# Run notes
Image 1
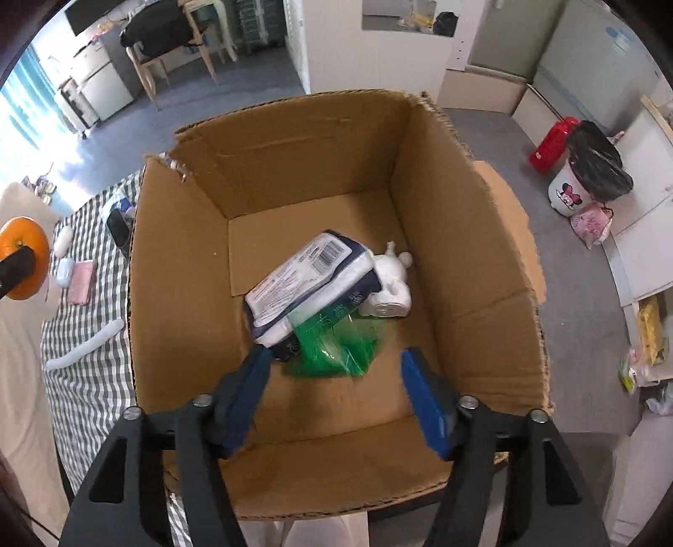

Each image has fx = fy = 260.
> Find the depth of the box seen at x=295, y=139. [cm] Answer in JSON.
{"result_cm": 21.2}
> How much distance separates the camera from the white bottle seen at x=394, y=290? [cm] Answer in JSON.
{"result_cm": 22.9}
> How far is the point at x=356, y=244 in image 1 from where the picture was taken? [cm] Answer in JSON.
{"result_cm": 20.6}
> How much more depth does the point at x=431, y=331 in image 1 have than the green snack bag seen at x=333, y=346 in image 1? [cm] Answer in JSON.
{"result_cm": 5.1}
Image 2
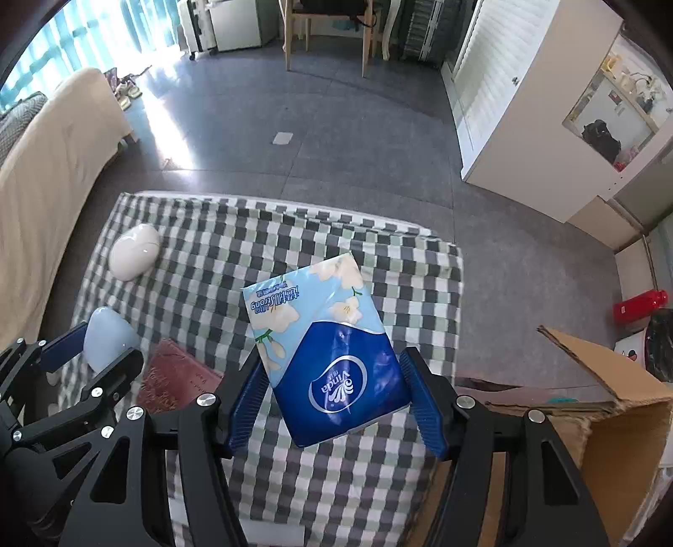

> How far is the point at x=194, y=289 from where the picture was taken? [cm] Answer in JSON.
{"result_cm": 17.9}
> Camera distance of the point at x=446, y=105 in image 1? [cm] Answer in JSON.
{"result_cm": 101.3}
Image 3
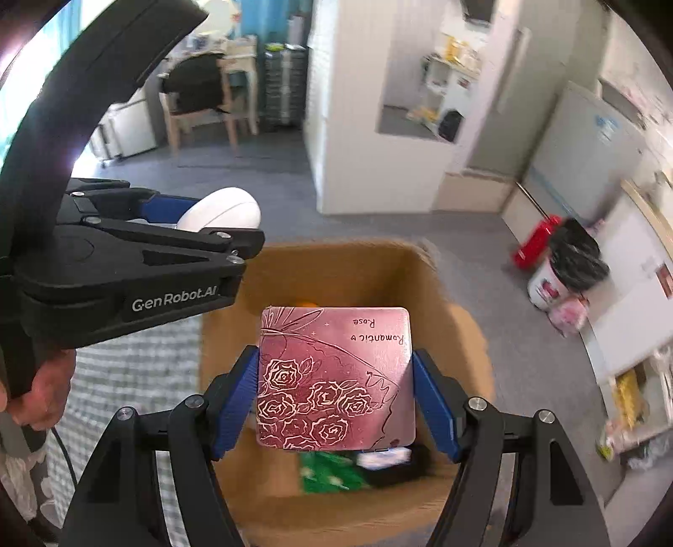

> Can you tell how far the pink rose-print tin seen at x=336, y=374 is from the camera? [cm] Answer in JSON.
{"result_cm": 10.4}
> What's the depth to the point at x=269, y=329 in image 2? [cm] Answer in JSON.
{"result_cm": 9.9}
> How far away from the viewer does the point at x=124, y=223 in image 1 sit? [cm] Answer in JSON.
{"result_cm": 22.2}
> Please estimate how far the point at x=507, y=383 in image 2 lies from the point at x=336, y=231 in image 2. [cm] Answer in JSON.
{"result_cm": 78.9}
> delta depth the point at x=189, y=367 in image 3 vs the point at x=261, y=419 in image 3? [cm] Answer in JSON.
{"result_cm": 16.7}
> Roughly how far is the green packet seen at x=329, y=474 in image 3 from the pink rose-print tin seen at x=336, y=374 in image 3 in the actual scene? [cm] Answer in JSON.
{"result_cm": 22.9}
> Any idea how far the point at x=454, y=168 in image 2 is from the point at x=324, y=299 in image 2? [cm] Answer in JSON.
{"result_cm": 104.2}
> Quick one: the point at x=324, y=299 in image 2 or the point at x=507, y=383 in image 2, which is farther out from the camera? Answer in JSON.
{"result": "point at x=507, y=383 in image 2"}
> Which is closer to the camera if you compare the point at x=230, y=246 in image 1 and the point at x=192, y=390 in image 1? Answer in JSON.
{"result": "point at x=192, y=390 in image 1"}
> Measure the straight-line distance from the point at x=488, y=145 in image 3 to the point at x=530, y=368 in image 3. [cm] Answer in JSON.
{"result_cm": 109.8}
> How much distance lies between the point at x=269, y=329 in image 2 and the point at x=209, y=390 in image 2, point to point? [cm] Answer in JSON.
{"result_cm": 9.7}
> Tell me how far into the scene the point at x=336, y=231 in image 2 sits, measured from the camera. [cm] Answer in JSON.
{"result_cm": 19.3}
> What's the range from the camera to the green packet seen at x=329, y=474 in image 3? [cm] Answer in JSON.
{"result_cm": 24.0}
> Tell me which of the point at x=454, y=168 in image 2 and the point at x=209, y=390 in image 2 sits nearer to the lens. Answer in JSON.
{"result": "point at x=209, y=390 in image 2"}
